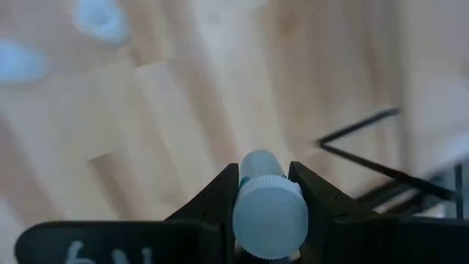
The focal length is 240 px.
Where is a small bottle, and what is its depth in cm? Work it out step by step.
Pixel: (267, 205)
Endpoints: (236, 201), (307, 209)
Size in pixels = sqrt((307 - 236)^2 + (209 - 201)^2) = 71 px
Actual size ≈ 2.3 cm
Distance from the camera = focal length * actual size / size in pixels = 240 * 2.3 / 71 = 7.8 cm
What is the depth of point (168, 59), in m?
0.271
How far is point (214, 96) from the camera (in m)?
0.297
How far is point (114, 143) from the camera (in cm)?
27.2
